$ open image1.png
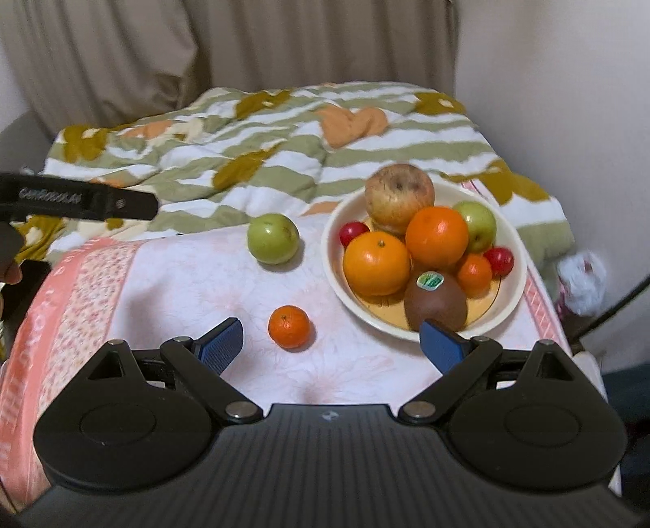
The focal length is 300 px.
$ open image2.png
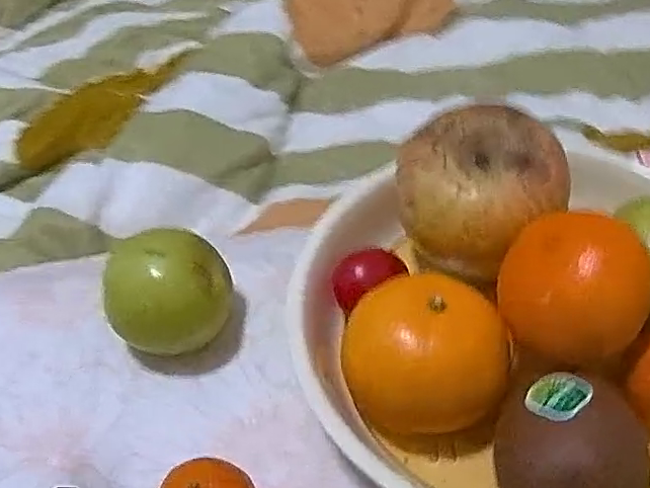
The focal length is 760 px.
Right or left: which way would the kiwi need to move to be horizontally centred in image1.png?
left
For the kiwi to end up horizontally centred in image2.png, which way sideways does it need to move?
left
